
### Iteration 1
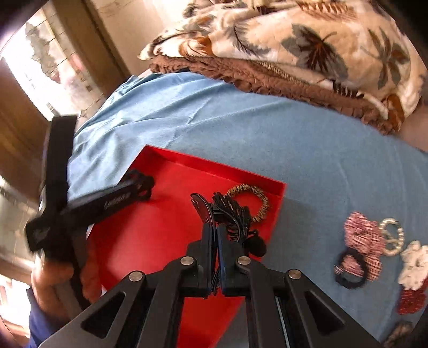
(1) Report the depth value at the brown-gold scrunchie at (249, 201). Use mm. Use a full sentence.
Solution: The distance from the camera to the brown-gold scrunchie at (249, 201) comes out to 219 mm.
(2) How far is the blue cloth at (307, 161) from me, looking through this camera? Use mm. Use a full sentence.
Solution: The distance from the camera to the blue cloth at (307, 161) comes out to 232 mm.
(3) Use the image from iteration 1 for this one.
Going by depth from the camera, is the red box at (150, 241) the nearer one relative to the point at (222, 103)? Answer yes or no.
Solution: Yes

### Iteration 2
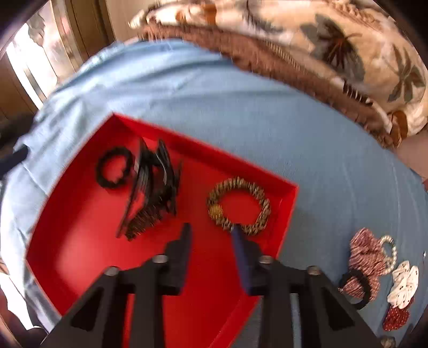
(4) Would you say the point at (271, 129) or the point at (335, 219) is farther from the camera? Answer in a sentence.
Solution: Of the point at (271, 129) and the point at (335, 219), the one with the larger depth is the point at (271, 129).
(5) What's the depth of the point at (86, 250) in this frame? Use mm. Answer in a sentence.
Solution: In this image, the depth of the point at (86, 250) is roughly 130 mm.
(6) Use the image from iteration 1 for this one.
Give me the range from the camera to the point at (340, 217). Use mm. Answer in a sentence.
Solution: The point at (340, 217) has a depth from the camera of 178 mm.
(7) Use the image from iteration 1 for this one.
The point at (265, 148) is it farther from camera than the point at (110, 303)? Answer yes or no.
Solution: Yes
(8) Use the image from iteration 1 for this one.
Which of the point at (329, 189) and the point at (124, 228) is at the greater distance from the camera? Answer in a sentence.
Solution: Given the point at (329, 189) and the point at (124, 228), the farther one from the lens is the point at (124, 228).
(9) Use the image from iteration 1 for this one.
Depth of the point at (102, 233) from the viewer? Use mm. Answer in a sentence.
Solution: The estimated depth of the point at (102, 233) from the camera is 225 mm.
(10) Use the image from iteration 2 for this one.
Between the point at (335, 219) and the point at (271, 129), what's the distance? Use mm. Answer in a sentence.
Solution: The Euclidean distance from the point at (335, 219) to the point at (271, 129) measures 147 mm.
